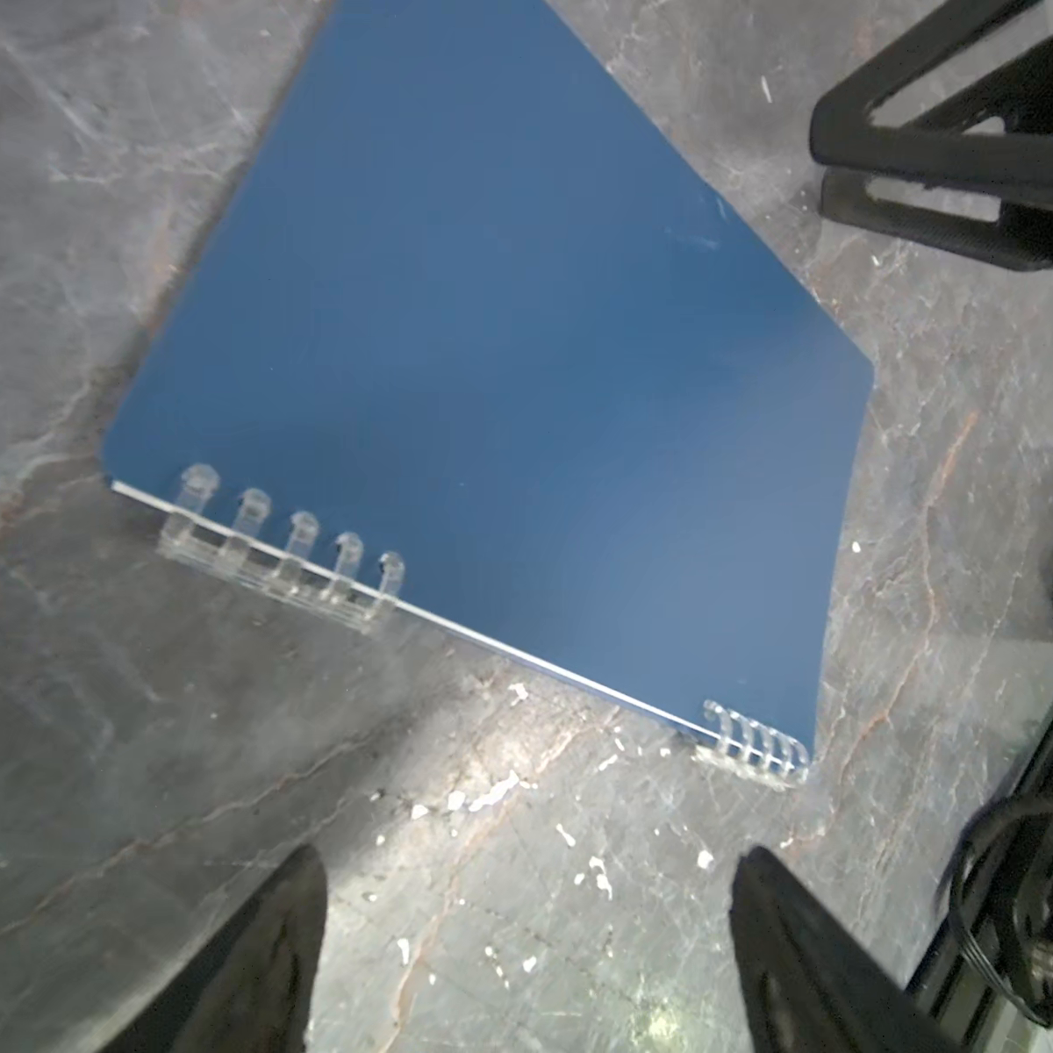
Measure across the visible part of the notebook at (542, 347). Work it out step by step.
Physical size: about 15.8 cm
Edge pixels: (447, 627), (628, 98)
Apparent size = sqrt((628 - 447)^2 + (627 - 98)^2) = 559 px
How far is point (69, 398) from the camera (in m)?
0.103
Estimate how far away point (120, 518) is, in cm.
10.6
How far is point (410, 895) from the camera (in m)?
0.130
